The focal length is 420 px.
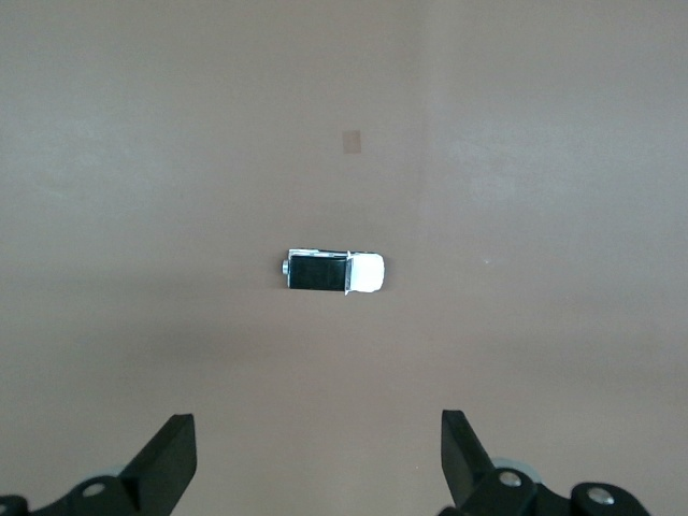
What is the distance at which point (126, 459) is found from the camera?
23.48 inches

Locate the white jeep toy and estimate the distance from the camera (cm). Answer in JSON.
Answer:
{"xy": [333, 271], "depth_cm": 52.4}

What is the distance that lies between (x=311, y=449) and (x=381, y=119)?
1.554ft

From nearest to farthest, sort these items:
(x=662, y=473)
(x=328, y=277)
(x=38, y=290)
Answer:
1. (x=328, y=277)
2. (x=38, y=290)
3. (x=662, y=473)

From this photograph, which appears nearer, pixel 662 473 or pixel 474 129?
pixel 474 129

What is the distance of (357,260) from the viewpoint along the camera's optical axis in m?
0.540

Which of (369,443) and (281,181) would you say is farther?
(369,443)

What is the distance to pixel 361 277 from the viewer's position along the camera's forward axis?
0.543 metres

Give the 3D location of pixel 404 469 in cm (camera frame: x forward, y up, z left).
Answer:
(61.0, -30.4, -8.4)

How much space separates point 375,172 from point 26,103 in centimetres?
46.1

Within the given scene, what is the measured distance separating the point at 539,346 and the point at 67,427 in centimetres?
68.3

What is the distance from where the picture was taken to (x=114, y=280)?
56.5 cm

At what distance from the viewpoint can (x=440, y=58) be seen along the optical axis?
541mm

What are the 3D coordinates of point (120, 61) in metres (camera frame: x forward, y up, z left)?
(0.531, 0.259, 0.291)

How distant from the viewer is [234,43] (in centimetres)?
53.2

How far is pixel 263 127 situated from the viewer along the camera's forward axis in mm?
547

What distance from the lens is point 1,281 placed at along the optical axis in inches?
22.05

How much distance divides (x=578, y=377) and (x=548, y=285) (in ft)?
0.479
